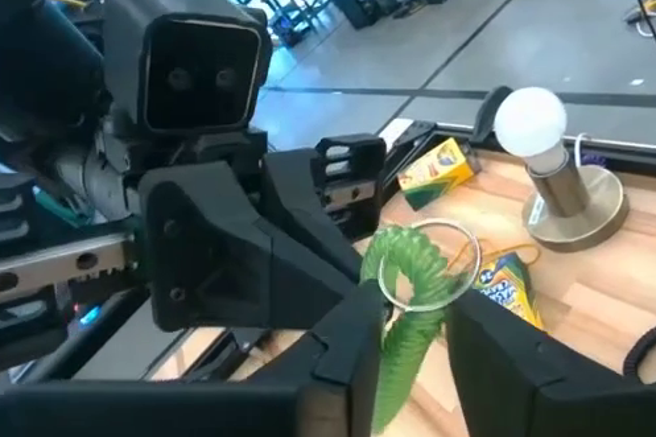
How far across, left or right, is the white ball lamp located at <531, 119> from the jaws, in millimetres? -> right 113 millimeters
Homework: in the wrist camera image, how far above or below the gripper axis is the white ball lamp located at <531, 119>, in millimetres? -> up 13 millimeters
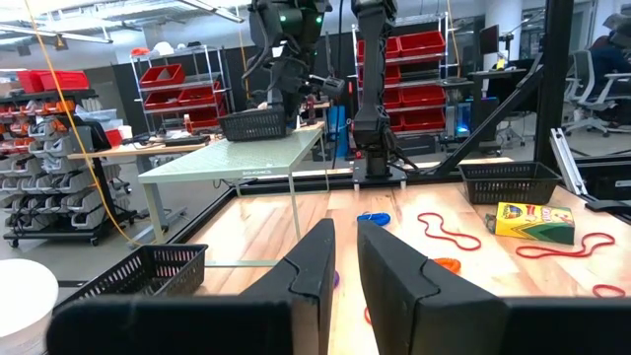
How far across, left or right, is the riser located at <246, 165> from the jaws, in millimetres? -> left 113 millimeters
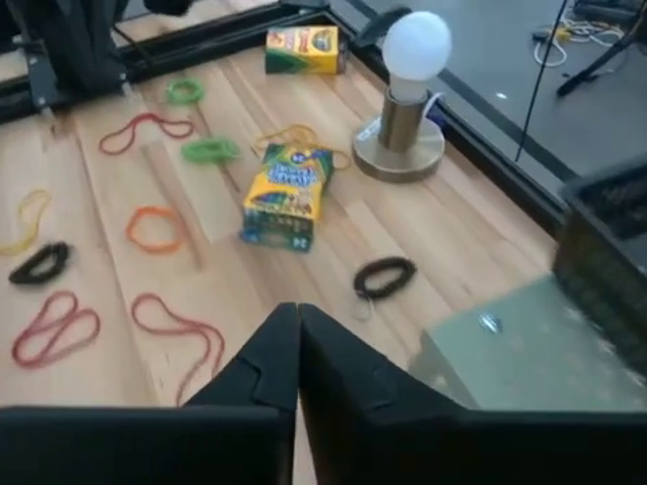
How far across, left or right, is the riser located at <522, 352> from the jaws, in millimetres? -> right 105 millimeters
